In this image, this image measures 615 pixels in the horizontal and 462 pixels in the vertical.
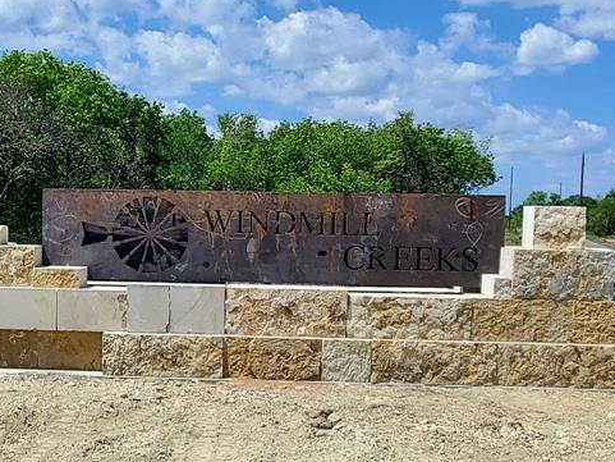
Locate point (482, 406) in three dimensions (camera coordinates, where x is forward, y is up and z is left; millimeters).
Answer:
(7139, -1562, -1525)

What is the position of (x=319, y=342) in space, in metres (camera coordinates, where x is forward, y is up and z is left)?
(7.93, -1.13, -0.10)

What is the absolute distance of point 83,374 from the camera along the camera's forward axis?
7.74 metres

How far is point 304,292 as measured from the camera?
795 centimetres

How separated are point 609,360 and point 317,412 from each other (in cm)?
325

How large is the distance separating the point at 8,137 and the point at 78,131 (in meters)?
2.73

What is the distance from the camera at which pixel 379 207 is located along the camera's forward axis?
344 inches

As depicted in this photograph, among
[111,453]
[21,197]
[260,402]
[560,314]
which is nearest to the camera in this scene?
[111,453]

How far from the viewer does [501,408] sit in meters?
7.09

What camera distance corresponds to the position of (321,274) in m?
8.64

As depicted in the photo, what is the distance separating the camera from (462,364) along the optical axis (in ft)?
26.3

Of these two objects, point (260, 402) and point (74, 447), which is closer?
point (74, 447)

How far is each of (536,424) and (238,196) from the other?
3.81 m

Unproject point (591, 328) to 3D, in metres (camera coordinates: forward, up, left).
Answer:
(8.23, -0.98, -2.79)

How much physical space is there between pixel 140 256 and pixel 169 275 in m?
0.41

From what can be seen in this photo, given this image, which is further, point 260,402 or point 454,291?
point 454,291

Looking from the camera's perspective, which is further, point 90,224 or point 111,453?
point 90,224

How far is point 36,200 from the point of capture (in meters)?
15.5

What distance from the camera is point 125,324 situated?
7862 millimetres

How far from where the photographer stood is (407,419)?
259 inches

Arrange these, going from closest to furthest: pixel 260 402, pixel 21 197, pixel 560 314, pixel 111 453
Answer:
pixel 111 453 < pixel 260 402 < pixel 560 314 < pixel 21 197

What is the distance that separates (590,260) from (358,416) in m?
3.18

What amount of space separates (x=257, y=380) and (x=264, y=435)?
1844 millimetres
